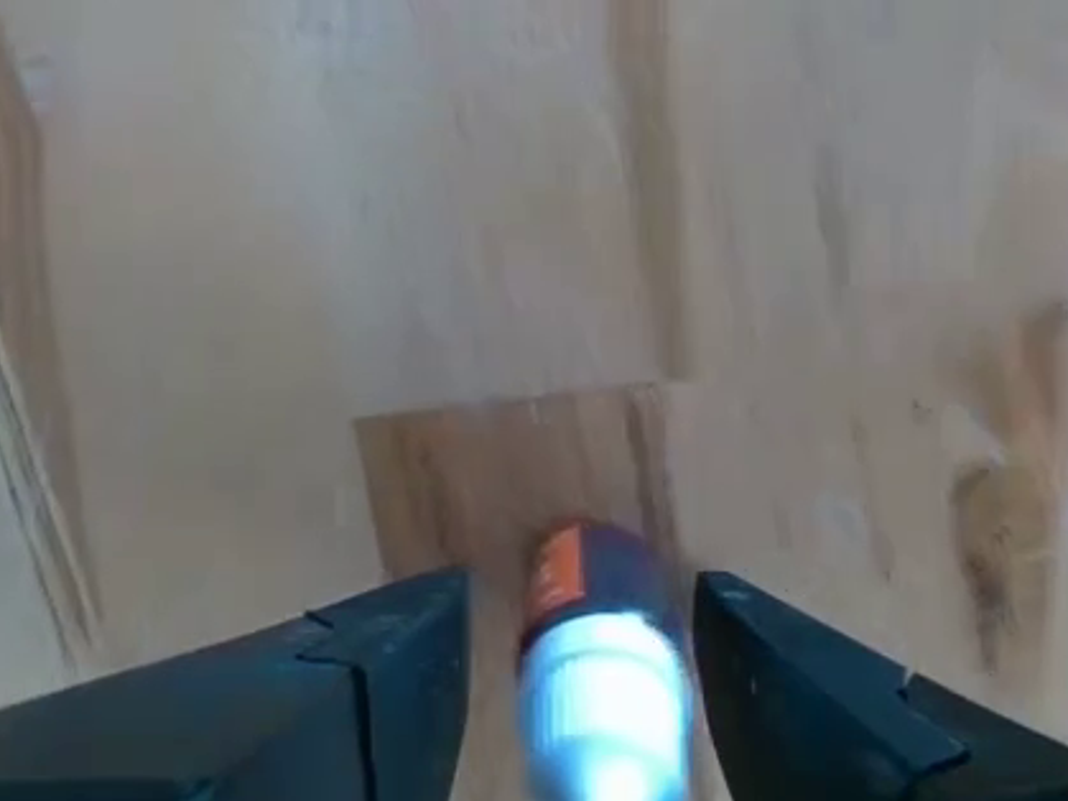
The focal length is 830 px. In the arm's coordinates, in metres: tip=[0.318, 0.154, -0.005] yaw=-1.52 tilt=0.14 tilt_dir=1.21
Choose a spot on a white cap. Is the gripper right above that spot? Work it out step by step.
White cap: pixel (605, 700)
Where the gripper would land: (595, 602)
Gap right in the image ~ 0.002 m
Gap up in the image ~ 0.005 m, after correcting for the viewing angle (in raw pixels, the point is below the landing spot)
Image right, in the arm's axes = (cos(yaw), sin(yaw)) = (cos(-1.52), sin(-1.52)) = (0.051, -0.999)
Image up, in the arm's axes = (-sin(yaw), cos(yaw)) = (0.999, 0.051)
Move = gap right * image right + gap up * image up = 0.002 * (0.051, -0.999) + 0.005 * (0.999, 0.051) = (0.005, -0.002) m
Goal = tip + move = (0.318, 0.154) + (0.005, -0.002) = (0.323, 0.152) m
Distance to move = sqrt(0.005**2 + (-0.002)**2) = 0.005 m
Lined up (within 0.02 m)? 0.005 < 0.02, so yes
